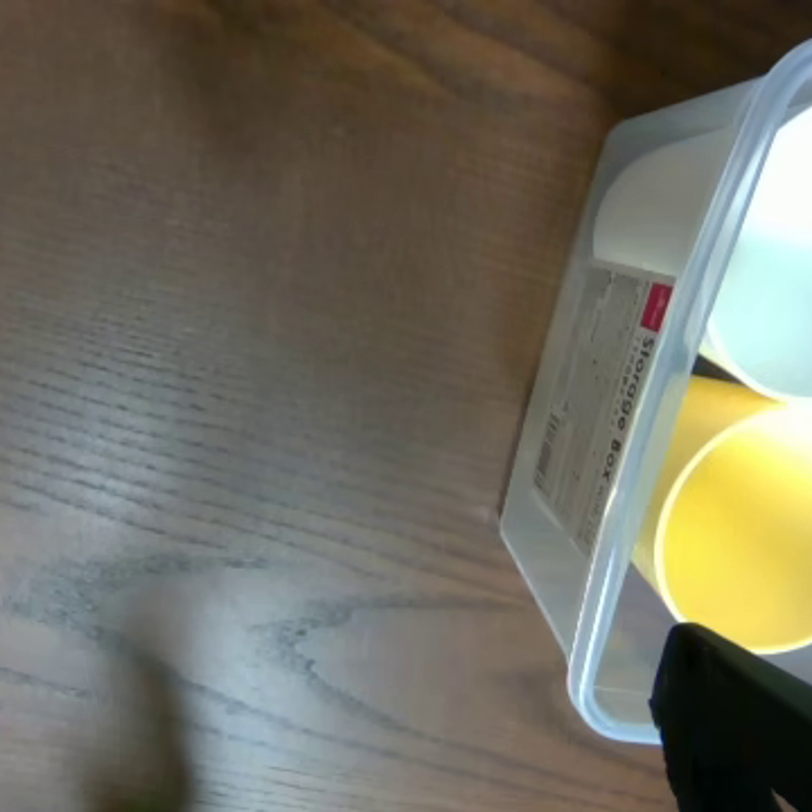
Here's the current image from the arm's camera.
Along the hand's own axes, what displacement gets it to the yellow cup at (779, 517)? 0.152 m to the right, 0.062 m down, 0.123 m forward
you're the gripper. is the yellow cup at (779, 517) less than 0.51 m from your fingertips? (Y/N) Y
